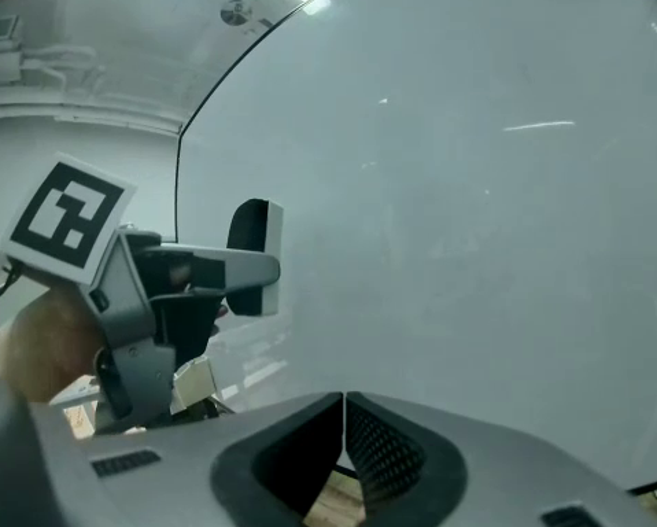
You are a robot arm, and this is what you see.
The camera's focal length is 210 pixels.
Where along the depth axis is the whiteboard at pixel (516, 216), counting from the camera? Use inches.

The depth is 5.2 inches.

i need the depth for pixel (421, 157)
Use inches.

It's about 7.0 inches away.

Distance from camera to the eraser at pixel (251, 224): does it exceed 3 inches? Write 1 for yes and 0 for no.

1

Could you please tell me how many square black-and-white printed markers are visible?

One marker

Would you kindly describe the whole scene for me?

A large, glossy whitish board fills most of the view, with a few bright reflections on it. On the left, a hand holds a grey gripping device that has a printed marker attached and grips a black and white object against the board. The grey and black jaws of another gripper are at the bottom, and pipes run along the wall or ceiling at the upper left.

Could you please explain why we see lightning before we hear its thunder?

Light travels through air much faster than sound does, so the flash reaches us first.

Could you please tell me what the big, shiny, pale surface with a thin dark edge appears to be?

A whiteboard

